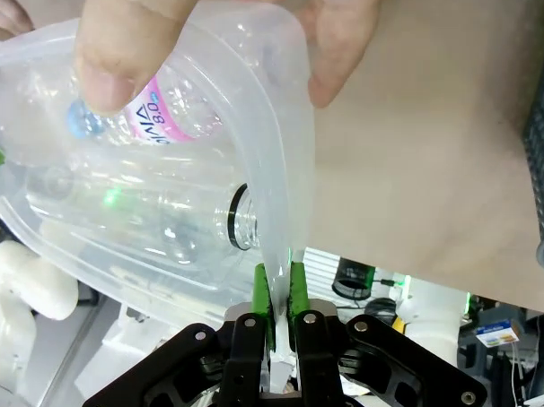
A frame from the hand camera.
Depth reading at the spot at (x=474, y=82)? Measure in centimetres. 21.5 centimeters
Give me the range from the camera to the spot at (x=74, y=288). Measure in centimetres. 59.7 centimeters
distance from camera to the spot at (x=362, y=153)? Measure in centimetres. 31.1 centimeters
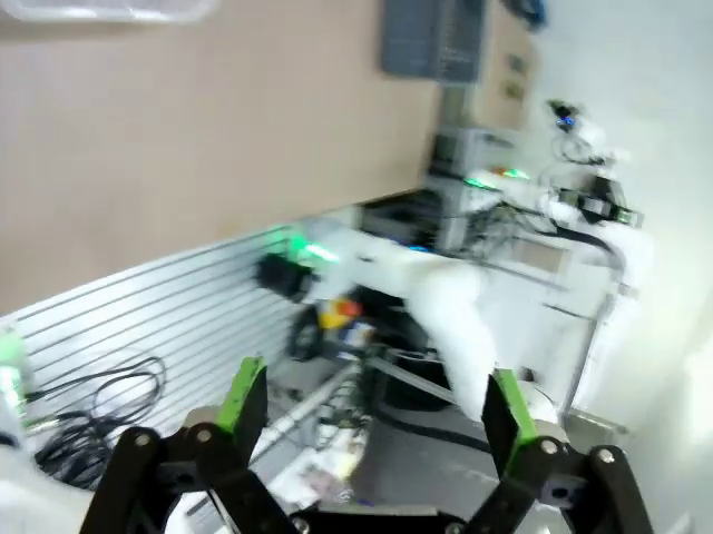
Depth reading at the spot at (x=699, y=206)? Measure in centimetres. 243.1 centimeters
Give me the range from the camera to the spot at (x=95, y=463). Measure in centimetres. 55.2 centimeters
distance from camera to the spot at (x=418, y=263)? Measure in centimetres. 83.9 centimeters
